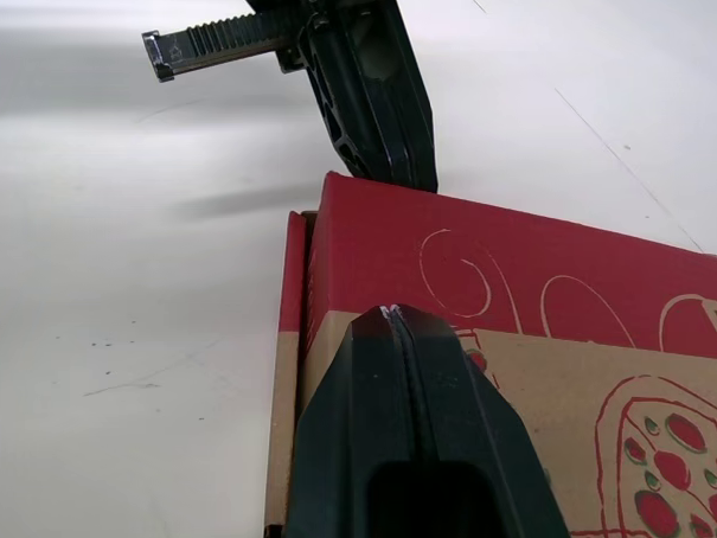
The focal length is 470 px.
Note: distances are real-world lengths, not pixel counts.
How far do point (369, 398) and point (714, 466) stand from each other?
98 millimetres

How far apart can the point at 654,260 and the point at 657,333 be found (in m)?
0.034

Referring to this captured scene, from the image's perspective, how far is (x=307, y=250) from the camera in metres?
0.136

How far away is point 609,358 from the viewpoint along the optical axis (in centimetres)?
11.9

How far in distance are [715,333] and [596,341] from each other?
47 millimetres

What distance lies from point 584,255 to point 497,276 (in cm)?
3.7

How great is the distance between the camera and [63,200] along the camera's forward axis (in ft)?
0.589

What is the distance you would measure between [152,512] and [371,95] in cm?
12.5

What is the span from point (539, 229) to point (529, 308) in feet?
0.102

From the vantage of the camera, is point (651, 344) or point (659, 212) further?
point (659, 212)

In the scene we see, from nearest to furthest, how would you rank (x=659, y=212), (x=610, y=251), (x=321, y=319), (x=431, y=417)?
(x=431, y=417) < (x=321, y=319) < (x=610, y=251) < (x=659, y=212)

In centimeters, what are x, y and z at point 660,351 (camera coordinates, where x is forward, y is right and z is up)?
(12.5, 8.3, -2.3)

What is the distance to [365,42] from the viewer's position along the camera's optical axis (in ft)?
0.419

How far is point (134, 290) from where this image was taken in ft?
0.518

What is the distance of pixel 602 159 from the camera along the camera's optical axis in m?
0.266

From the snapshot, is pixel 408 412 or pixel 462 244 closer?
pixel 408 412

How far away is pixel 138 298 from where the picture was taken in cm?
15.6

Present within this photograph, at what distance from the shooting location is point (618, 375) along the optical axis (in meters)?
0.116

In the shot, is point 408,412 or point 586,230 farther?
point 586,230

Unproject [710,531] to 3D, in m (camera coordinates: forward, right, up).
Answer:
(0.097, 0.075, -0.056)

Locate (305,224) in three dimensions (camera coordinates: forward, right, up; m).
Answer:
(0.144, -0.017, 0.014)

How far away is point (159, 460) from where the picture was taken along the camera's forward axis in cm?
12.4

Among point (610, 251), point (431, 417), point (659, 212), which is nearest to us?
point (431, 417)
